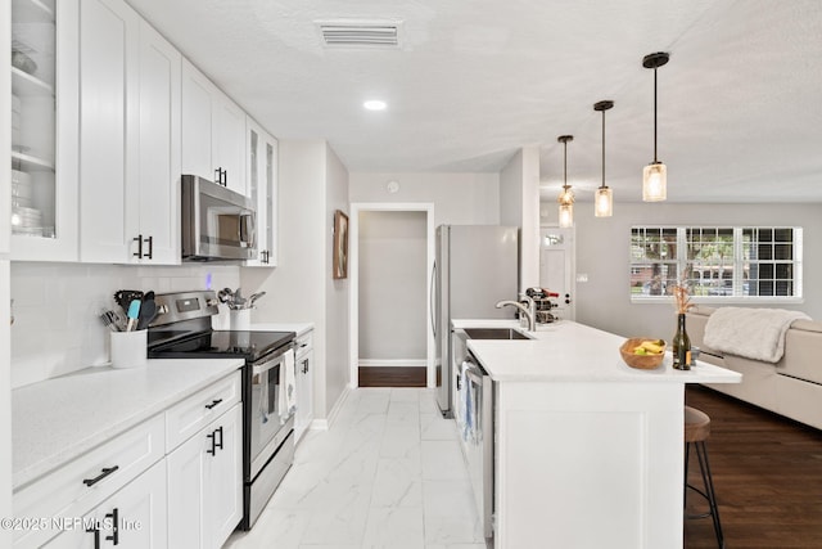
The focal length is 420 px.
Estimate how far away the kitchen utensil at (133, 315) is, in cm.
195.4
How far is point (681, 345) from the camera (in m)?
1.897
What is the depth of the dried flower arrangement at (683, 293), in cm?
197.4
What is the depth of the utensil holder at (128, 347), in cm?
192.8
